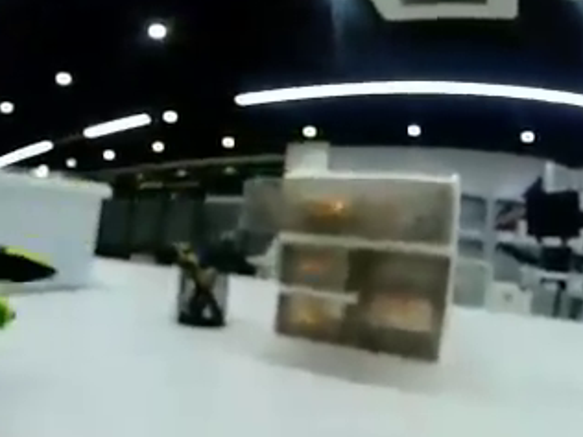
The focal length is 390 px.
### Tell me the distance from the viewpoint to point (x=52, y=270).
11.1 in.

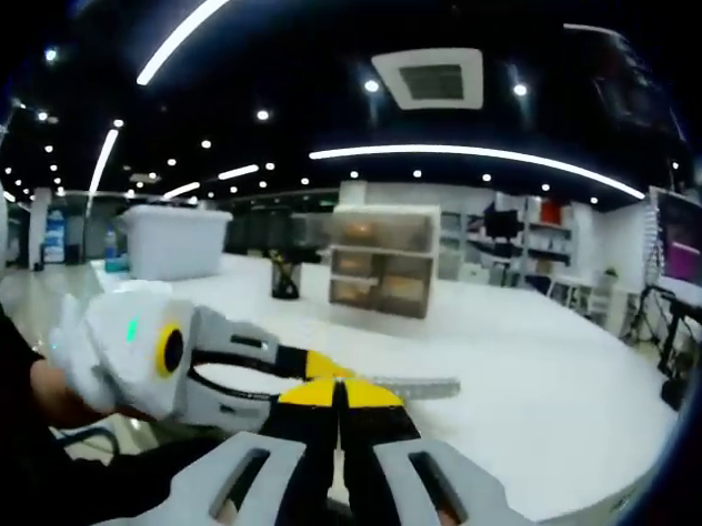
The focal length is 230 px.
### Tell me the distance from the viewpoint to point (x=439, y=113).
104.1 in.

